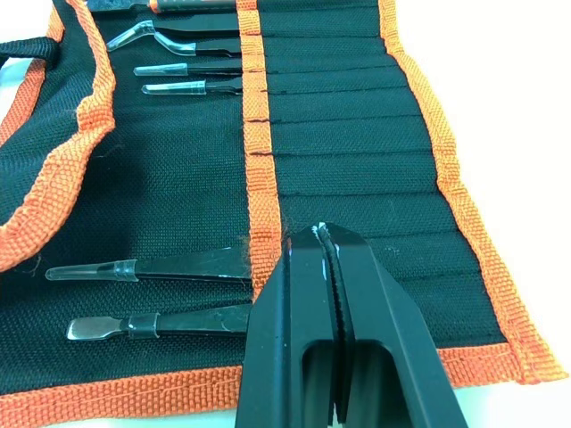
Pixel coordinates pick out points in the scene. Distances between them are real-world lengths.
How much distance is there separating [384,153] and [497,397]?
7.8 centimetres

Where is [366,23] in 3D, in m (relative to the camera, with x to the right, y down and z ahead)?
(0.039, -0.090, 0.166)

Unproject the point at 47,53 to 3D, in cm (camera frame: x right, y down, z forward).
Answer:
(-9.9, -6.5, 14.3)

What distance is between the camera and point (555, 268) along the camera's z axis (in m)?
0.100

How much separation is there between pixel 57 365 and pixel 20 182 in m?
0.054

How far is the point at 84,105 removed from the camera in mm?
121

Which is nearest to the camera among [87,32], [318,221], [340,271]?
[340,271]

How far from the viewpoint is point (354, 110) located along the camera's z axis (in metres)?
0.132

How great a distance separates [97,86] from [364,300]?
12.8 centimetres

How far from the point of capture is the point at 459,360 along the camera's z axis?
8.7 cm

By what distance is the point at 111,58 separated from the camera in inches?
6.15

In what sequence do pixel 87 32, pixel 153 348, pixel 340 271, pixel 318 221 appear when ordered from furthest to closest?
1. pixel 87 32
2. pixel 318 221
3. pixel 153 348
4. pixel 340 271

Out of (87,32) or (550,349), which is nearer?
(550,349)

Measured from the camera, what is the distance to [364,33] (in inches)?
6.43

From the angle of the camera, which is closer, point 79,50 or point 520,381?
point 520,381

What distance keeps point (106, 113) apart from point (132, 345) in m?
0.078

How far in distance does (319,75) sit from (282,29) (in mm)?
34

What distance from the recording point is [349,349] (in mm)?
58

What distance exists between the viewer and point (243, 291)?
100mm

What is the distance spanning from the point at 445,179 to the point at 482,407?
68 millimetres

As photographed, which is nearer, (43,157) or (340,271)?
(340,271)

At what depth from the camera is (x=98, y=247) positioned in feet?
0.333

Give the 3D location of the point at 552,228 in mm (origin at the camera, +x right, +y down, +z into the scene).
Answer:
(82, 5, 107)
